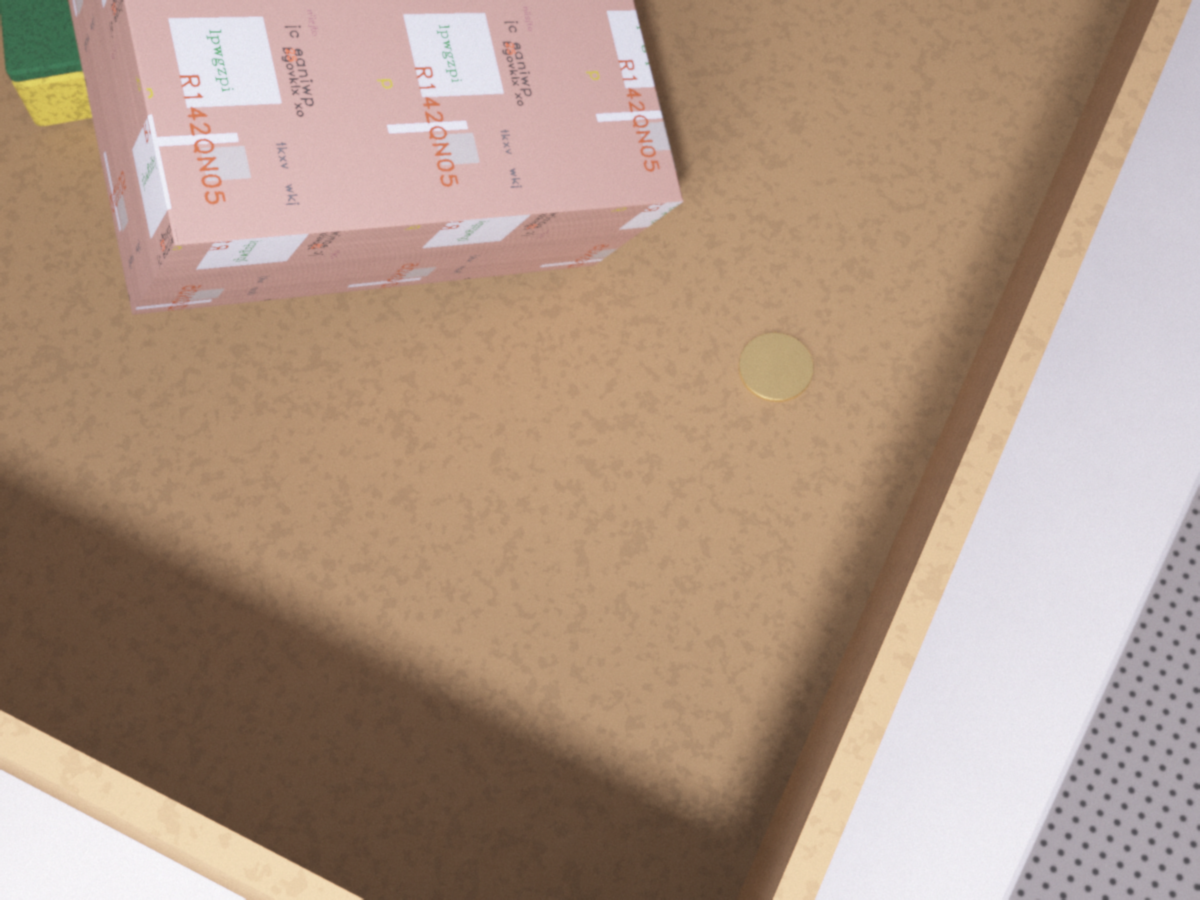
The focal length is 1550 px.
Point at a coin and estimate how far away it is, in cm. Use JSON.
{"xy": [776, 367], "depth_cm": 50.8}
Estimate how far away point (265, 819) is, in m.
0.451
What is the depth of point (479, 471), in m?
0.494
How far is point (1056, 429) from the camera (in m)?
0.506
